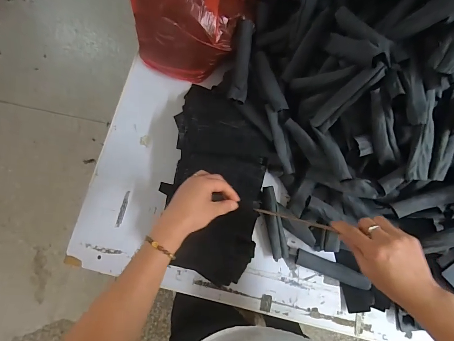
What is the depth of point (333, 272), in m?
0.581
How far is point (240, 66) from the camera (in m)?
0.572
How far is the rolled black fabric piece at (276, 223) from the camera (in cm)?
59.4
